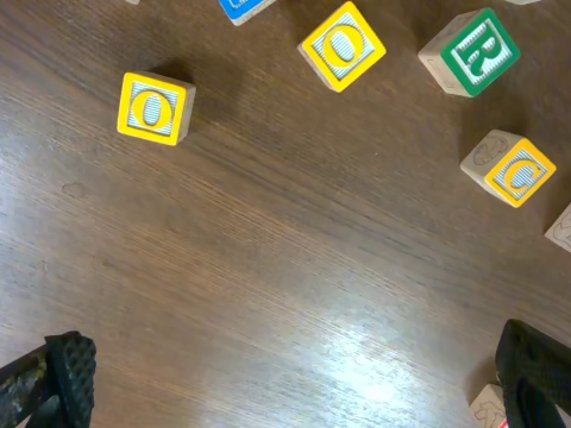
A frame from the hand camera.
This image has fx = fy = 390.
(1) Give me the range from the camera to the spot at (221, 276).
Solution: ~260 mm.
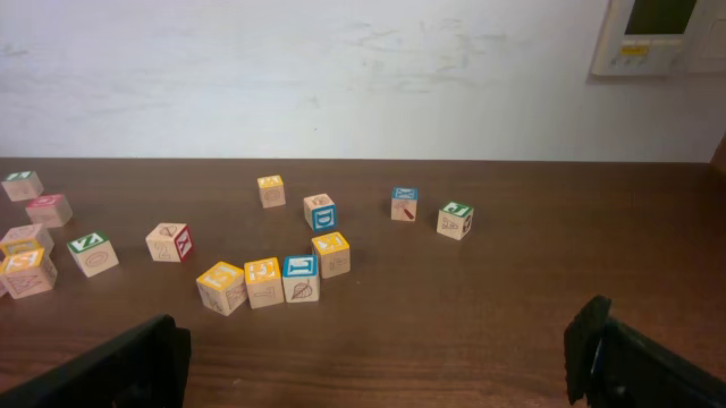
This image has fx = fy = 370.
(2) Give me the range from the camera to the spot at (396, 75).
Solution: ~559 mm.
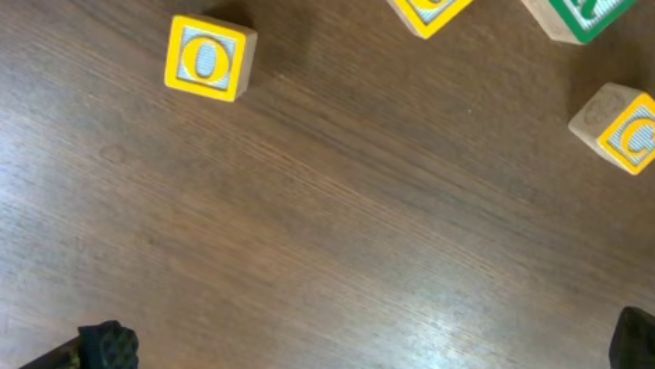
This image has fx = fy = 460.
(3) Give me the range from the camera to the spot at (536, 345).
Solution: ~283 mm.
